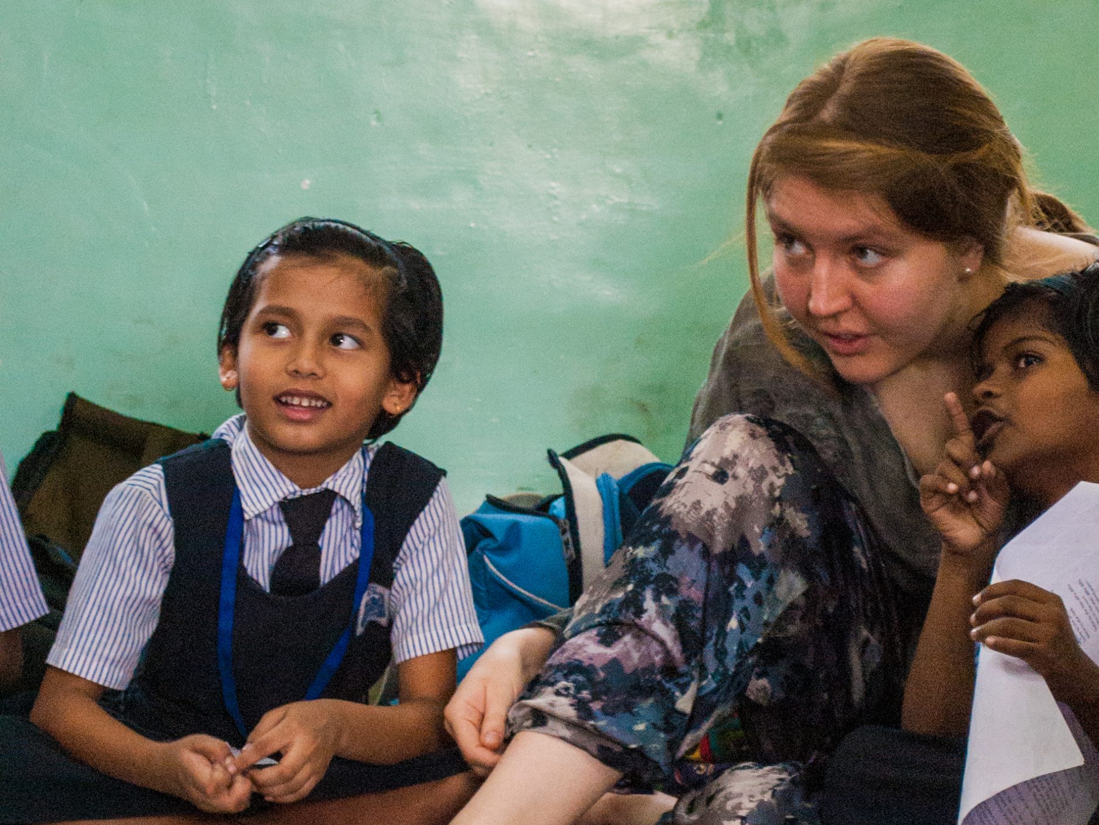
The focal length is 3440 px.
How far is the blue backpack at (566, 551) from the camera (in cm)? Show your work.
Edges: (476, 611), (673, 464)
True span ≈ 22.4 cm
Span in pixels = √((673 - 476)² + (611 - 464)²) = 246 px
Distance from the camera = focal length × true span / span in pixels = 3440 × 22.4 / 246 = 313.2 cm
